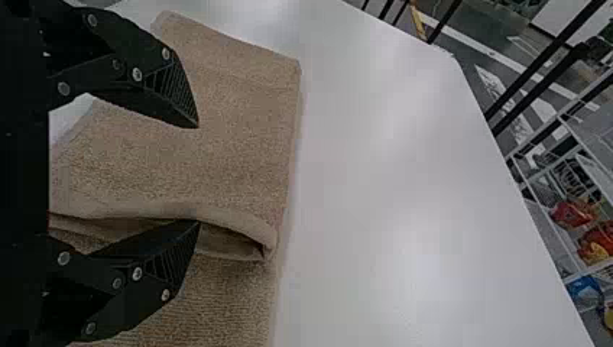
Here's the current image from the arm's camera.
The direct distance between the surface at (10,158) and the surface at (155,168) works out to 152 mm.
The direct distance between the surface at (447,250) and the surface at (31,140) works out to 320 mm.
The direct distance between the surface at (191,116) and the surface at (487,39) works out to 6614 mm.
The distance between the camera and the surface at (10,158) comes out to 86 mm.
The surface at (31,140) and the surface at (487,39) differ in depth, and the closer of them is the surface at (31,140).
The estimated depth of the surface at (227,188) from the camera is 247 mm.
